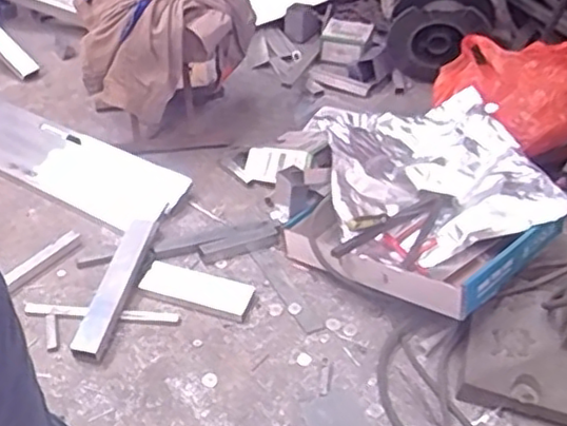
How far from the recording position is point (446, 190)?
1.436 m

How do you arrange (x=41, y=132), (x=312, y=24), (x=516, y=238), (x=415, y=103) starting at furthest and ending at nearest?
(x=312, y=24)
(x=415, y=103)
(x=41, y=132)
(x=516, y=238)

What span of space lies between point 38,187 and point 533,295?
3.412 feet

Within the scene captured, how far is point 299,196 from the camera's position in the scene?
151.6cm

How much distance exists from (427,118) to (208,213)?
51.9 cm

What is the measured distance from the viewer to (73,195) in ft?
4.908

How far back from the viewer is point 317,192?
152.5 cm

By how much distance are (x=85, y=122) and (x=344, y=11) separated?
855mm

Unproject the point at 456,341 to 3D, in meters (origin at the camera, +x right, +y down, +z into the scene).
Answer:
(0.294, 0.223, 1.223)

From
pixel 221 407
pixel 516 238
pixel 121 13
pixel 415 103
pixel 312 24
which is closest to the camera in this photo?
pixel 221 407

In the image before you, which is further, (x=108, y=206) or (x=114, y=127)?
(x=114, y=127)

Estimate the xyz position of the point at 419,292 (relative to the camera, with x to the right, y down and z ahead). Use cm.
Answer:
(22.5, 13.6, 118.8)

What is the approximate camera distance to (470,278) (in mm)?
1173

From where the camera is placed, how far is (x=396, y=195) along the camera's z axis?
1419 millimetres

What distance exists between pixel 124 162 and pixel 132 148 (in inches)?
2.44

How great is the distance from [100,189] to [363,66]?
0.789 meters

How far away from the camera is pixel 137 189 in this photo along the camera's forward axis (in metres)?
1.494

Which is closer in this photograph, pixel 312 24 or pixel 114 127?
pixel 114 127

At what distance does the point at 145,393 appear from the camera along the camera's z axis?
1124 mm

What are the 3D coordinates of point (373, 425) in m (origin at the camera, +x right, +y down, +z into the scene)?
(0.143, 0.342, 1.111)

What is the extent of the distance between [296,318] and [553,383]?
42.8 centimetres

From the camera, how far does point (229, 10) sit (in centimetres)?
154.3
